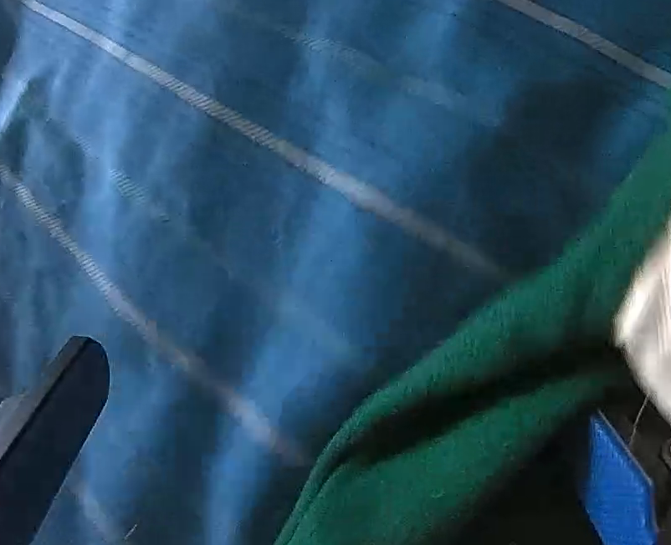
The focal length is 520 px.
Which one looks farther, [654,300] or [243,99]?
[243,99]

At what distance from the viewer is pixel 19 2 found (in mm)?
185

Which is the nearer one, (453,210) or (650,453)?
(650,453)

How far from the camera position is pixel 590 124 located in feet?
0.346

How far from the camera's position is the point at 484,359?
9.7cm

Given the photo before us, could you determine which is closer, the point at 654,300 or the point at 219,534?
the point at 654,300

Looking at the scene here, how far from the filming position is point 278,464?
0.124 metres

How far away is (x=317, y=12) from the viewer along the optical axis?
0.130 metres

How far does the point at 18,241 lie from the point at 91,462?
0.275 feet

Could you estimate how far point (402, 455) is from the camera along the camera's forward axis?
10.6cm

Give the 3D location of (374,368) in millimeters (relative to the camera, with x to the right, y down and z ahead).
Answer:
(9, 22, 118)

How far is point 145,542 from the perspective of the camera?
0.446ft

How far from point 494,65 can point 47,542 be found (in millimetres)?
210

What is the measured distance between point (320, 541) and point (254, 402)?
40 millimetres

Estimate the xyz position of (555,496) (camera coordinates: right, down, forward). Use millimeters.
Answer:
(49, 52, 102)

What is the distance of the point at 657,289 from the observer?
0.079 metres

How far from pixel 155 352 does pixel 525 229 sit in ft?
0.339

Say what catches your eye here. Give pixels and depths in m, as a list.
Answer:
- blue striped bedspread [274,59]: 0.134 m
